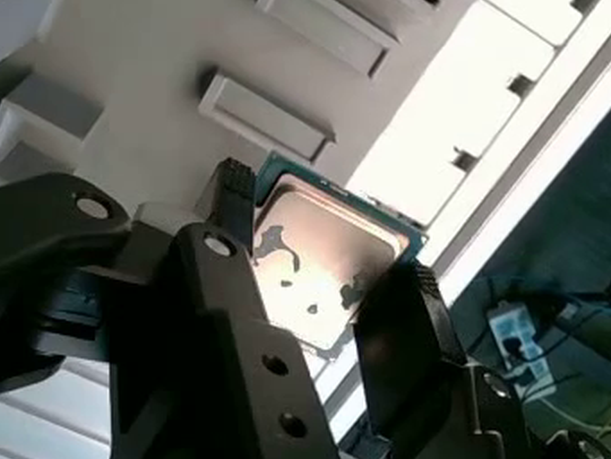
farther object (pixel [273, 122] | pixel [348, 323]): pixel [273, 122]
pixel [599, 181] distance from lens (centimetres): 125.0
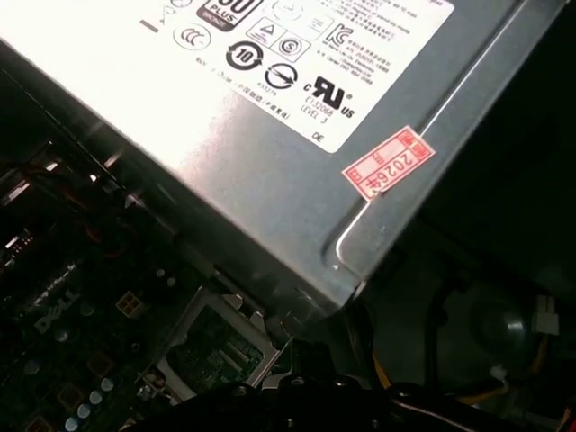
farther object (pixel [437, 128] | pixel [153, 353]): pixel [153, 353]
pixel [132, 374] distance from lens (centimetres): 17.6
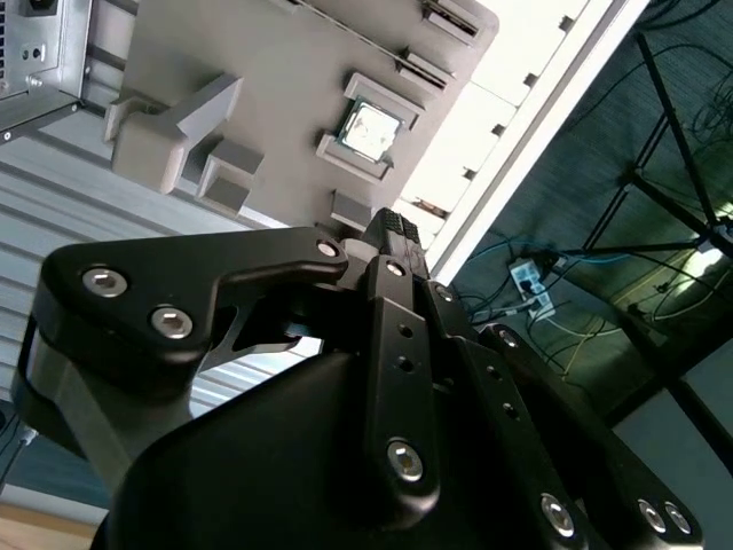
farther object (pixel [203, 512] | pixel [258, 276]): pixel [258, 276]
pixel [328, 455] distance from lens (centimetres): 6.7
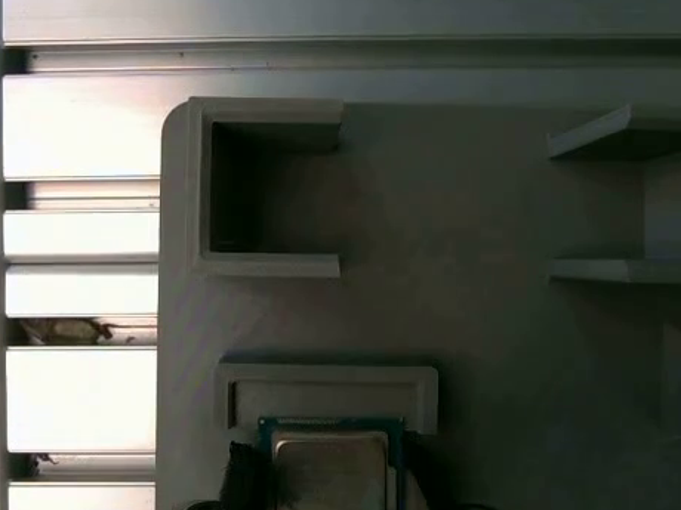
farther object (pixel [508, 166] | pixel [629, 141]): pixel [508, 166]
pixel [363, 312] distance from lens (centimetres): 16.4
